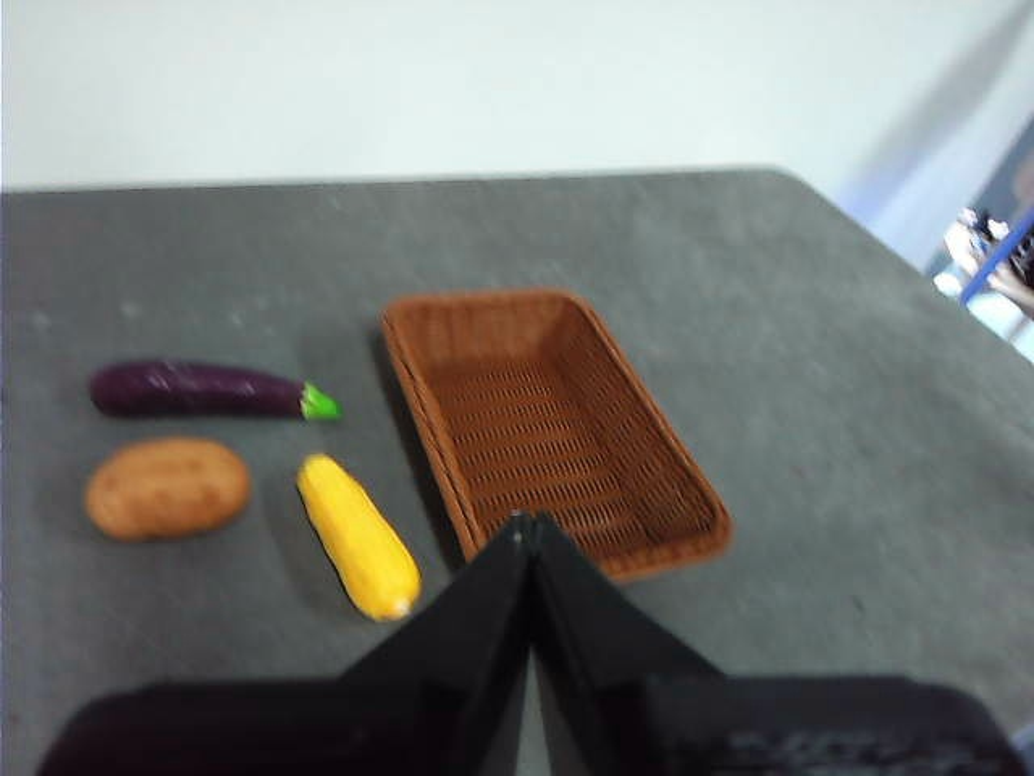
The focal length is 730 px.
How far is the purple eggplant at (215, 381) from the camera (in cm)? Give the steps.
True size ≈ 3.5 cm
Edges: (215, 412), (216, 365)
Apparent size = √((216 − 215)² + (412 − 365)²) = 47 px
Depth = focal length × true size / apparent size = 730 × 3.5 / 47 = 54.4 cm
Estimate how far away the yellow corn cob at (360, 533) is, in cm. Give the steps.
True size ≈ 4.0 cm
Edges: (327, 551), (385, 521)
Apparent size = √((385 − 327)² + (551 − 521)²) = 65 px
Depth = focal length × true size / apparent size = 730 × 4.0 / 65 = 44.9 cm
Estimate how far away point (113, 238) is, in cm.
67.1
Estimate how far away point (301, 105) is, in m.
0.755
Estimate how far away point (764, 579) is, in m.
0.560
